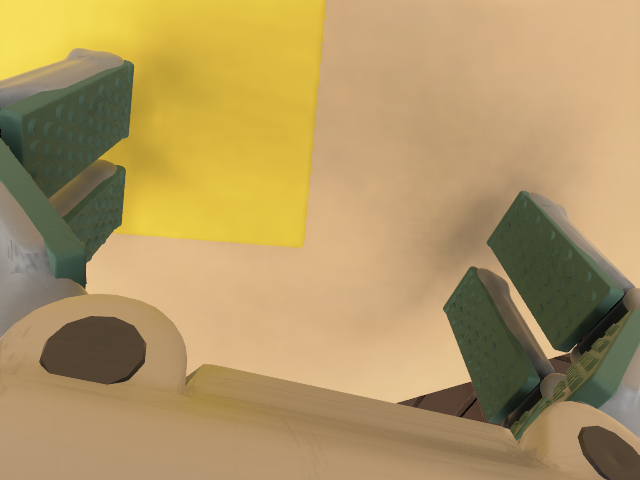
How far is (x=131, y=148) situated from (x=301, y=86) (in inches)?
2.37

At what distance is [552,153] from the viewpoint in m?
0.14

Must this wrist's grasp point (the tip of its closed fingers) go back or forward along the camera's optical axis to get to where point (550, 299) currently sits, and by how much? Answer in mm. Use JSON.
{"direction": "back", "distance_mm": 26}

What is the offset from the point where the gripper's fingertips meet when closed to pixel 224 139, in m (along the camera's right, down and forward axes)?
(-0.030, -0.023, 0.008)

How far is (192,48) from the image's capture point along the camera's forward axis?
0.12 metres

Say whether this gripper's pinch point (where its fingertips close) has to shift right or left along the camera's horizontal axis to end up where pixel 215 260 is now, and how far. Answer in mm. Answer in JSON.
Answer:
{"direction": "left", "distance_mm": 40}

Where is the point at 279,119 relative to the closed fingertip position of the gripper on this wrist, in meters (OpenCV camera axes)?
(-0.012, -0.028, 0.004)

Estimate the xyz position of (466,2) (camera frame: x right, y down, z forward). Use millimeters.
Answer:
(41, -66, 116)

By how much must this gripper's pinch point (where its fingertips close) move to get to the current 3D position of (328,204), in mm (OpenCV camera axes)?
(4, -2, 23)

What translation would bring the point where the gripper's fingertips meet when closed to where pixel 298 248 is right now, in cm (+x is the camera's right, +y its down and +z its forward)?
(-0.7, 1.4, 3.3)

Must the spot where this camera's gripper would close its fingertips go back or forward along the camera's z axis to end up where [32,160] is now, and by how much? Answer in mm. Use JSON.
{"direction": "back", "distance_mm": 54}

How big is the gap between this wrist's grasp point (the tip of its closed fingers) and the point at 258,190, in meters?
0.03

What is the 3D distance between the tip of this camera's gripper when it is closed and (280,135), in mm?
27

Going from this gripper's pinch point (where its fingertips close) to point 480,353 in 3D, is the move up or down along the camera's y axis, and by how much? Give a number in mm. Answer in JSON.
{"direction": "down", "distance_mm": 44}

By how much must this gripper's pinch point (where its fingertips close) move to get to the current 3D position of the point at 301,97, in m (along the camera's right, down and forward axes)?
(-0.004, -0.034, 0.000)

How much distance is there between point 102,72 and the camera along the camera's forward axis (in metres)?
0.09

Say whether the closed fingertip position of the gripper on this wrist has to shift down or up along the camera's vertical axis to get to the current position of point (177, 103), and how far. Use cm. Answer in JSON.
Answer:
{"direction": "up", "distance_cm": 3.2}

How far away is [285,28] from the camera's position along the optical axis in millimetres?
118

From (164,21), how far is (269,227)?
2.86 inches

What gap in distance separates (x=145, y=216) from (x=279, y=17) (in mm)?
83
